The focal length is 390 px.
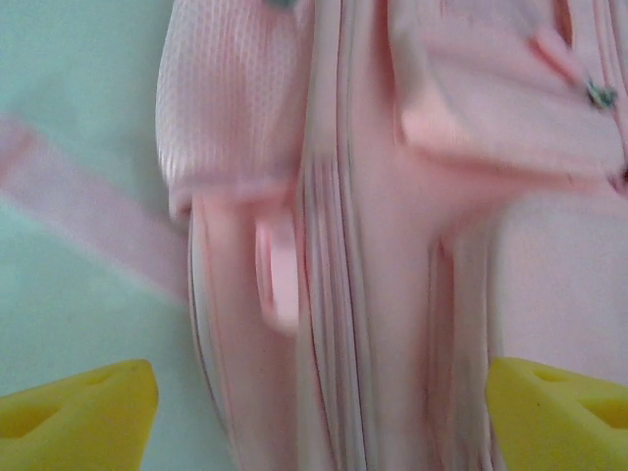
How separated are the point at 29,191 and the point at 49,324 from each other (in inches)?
1.91

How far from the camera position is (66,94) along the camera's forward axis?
14.5cm

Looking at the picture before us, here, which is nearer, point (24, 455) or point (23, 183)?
point (24, 455)

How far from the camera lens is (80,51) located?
148 millimetres

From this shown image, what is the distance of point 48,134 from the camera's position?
0.465 ft

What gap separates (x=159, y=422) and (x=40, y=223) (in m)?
0.09

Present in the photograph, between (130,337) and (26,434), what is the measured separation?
0.09 m

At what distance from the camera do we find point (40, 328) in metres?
0.14

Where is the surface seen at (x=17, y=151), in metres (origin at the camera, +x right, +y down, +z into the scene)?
(-0.106, -0.030, 0.137)

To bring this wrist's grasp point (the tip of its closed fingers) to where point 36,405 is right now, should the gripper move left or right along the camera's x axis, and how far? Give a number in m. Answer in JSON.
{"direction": "left", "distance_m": 0.054}

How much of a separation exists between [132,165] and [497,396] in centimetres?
15.0

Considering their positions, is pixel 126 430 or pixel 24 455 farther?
pixel 126 430

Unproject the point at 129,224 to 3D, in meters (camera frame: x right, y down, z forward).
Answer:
(-0.074, -0.004, 0.154)

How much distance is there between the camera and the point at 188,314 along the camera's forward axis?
162 millimetres

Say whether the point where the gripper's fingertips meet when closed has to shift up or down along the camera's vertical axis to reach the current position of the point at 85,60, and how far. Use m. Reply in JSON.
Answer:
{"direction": "up", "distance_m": 0.103}

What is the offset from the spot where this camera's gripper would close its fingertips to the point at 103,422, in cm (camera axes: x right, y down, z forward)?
(-4.2, 0.1, -2.0)

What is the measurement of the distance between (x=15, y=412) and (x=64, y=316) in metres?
0.08

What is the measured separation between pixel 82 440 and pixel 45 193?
106 millimetres

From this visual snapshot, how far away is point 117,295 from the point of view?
15.0 centimetres

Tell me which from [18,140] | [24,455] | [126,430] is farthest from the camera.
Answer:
[18,140]

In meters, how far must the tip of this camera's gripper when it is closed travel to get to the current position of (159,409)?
0.10

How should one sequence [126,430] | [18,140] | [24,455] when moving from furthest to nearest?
[18,140], [126,430], [24,455]

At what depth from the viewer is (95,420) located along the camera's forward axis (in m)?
0.07

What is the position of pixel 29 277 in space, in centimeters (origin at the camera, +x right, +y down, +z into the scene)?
(-10.2, 1.5, 13.7)

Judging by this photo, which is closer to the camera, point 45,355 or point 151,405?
point 151,405

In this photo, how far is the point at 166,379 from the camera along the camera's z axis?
0.16m

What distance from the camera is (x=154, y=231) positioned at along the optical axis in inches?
6.24
